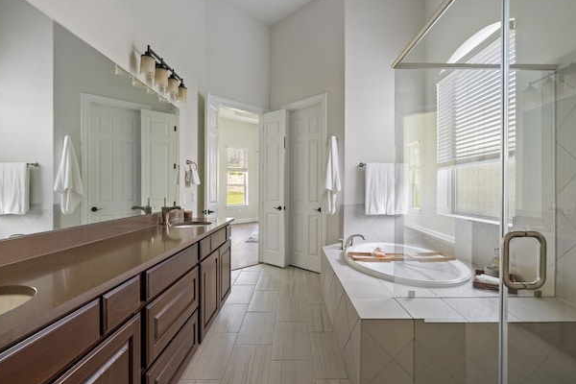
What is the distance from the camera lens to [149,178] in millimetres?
2193

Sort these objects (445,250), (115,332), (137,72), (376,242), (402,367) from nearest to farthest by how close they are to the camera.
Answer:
(115,332), (402,367), (445,250), (137,72), (376,242)

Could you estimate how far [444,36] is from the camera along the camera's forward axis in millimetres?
1618

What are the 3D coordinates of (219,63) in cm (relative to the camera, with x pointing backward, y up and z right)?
(-353, 172, -91)

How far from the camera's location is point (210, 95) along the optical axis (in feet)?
10.9

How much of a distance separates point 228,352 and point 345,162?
2303 mm

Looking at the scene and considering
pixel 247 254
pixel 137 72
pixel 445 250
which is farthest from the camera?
pixel 247 254

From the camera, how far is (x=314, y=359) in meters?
1.73

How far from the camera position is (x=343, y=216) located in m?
3.22

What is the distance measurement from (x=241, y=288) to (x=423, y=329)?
6.82ft

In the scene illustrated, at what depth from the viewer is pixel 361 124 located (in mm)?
3206

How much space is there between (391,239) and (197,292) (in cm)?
240

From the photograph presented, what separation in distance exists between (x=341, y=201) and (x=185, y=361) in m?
2.27

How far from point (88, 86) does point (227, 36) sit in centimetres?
262

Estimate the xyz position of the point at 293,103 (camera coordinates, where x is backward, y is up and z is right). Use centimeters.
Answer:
(-374, 127, 8)

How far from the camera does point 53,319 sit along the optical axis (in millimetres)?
671

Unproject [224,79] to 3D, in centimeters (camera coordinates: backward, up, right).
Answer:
(-359, 154, -86)

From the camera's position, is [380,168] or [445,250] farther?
[380,168]

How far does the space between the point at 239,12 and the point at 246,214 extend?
5367 mm

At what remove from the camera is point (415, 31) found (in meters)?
3.21

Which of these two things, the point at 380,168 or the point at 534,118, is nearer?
the point at 534,118

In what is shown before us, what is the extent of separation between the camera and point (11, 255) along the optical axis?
3.48ft
